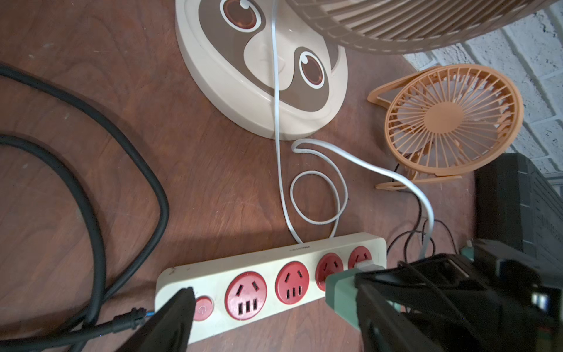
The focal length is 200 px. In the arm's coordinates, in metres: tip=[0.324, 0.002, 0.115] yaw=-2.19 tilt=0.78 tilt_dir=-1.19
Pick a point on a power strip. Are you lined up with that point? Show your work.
Power strip: pixel (210, 276)
Going straight down, the gripper lands at: (235, 262)
Error right in the picture ≈ -0.020 m
Error up in the picture ≈ -0.006 m
Picture right, in the arm's axes = (cos(yaw), sin(yaw)) = (cos(-2.19), sin(-2.19)) = (-0.580, -0.814)
Picture up, in the arm's axes = (-sin(yaw), cos(yaw)) = (0.814, -0.580)
Move = error right × picture right + error up × picture up = -0.020 × (-0.580, -0.814) + (-0.006) × (0.814, -0.580) = (0.007, 0.020) m
Goal = tip + move = (0.324, 0.002) + (0.007, 0.020) = (0.331, 0.022) m
Distance to move = √(0.007² + 0.020²) = 0.021 m
Lined up (within 0.02 m)? 0.021 ≥ 0.02, so no
